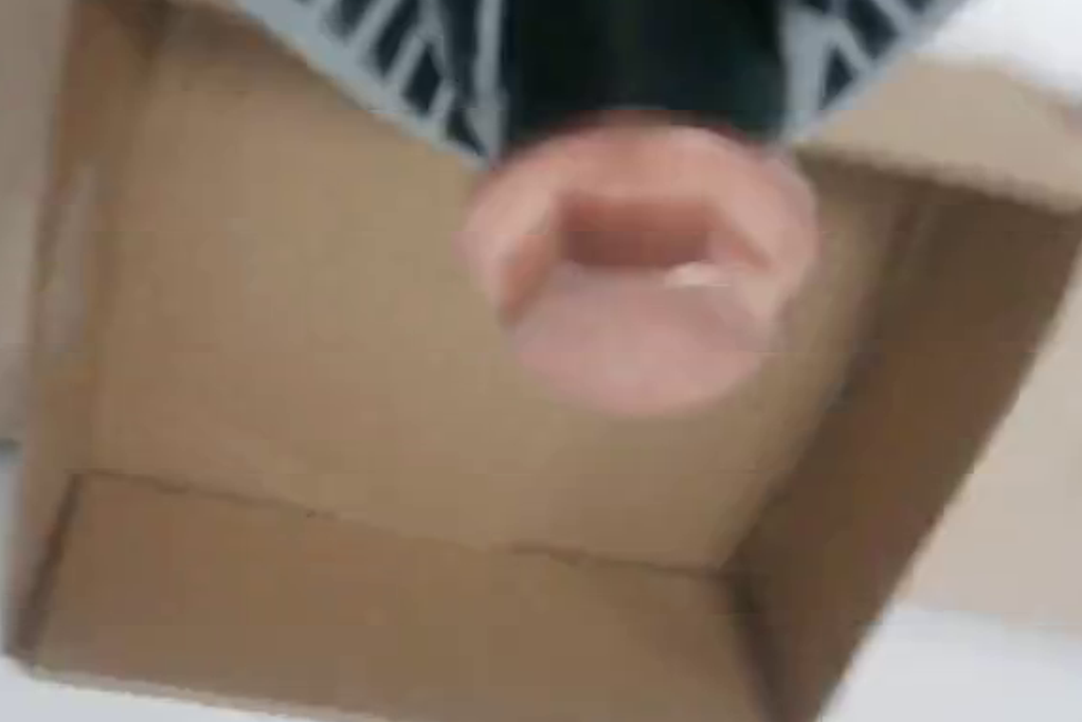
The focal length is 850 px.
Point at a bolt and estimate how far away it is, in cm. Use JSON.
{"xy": [635, 264], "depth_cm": 10.2}
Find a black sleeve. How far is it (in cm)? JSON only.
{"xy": [647, 8], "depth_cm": 10.9}
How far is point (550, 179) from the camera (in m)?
0.10
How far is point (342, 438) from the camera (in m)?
0.31
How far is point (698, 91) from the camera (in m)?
0.10
